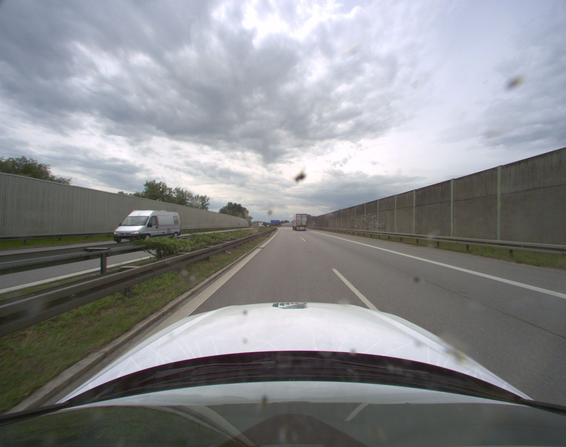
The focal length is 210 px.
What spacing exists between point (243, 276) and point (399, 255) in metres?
7.27

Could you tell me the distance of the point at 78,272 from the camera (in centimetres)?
543

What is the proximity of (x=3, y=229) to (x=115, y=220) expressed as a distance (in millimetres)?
8425

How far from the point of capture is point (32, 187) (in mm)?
14435

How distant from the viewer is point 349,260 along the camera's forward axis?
889cm

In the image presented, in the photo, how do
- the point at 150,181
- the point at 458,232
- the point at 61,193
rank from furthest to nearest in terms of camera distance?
the point at 150,181 > the point at 61,193 > the point at 458,232

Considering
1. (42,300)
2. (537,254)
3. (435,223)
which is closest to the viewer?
(42,300)

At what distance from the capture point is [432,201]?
15500 mm

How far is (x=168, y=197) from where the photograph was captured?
73645 millimetres

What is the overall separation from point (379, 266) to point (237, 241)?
23.0 ft

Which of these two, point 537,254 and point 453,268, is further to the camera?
point 537,254

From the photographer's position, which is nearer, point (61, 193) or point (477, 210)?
point (477, 210)

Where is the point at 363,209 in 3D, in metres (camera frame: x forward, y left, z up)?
(29.62, -10.64, 1.78)

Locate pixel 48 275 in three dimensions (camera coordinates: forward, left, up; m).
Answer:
(5.21, 5.87, -1.30)

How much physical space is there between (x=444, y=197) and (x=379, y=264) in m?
10.2

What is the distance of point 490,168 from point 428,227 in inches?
227

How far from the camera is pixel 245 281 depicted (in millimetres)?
5798

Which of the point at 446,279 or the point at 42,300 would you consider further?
the point at 446,279

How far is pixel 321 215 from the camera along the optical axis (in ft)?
210

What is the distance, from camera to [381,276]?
6.02 meters

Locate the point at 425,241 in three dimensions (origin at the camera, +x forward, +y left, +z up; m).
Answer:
(14.73, -9.61, -1.31)

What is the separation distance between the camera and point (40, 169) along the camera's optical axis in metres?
40.2

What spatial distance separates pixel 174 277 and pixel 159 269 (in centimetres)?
99
